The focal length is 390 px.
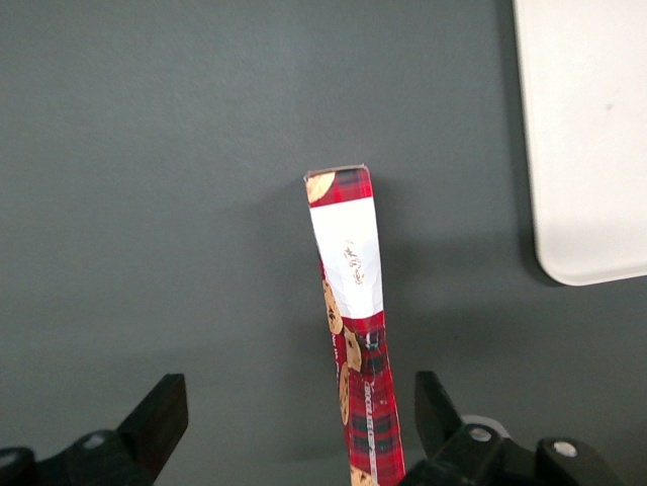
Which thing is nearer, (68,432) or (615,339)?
(615,339)

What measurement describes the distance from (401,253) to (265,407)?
18.7cm

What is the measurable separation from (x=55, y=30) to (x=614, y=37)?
1.389 ft

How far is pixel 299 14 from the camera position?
0.968ft

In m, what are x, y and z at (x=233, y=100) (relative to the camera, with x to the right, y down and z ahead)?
(-0.074, -0.116, 0.308)

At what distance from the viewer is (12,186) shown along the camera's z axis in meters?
0.32

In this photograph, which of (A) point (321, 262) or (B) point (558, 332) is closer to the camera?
(A) point (321, 262)

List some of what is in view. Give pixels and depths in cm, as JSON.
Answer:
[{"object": "box", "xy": [351, 305], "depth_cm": 24.4}, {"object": "tray", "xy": [596, 133], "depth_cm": 30.5}]

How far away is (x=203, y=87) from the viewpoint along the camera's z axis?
306 millimetres

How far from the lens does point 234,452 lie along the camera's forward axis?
14.44 inches

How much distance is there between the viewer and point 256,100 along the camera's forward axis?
307 millimetres

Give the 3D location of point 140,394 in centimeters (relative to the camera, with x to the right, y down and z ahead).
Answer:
(-17.1, 13.4, 35.7)

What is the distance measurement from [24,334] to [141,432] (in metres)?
0.32

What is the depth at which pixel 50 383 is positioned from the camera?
0.36 meters

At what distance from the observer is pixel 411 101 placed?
1.001 feet

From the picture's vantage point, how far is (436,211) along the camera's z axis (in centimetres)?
32.1

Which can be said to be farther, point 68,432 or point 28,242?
point 68,432

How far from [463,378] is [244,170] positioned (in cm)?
26.1
